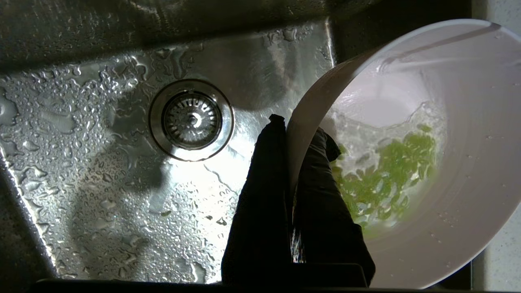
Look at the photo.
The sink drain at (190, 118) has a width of 11 cm.
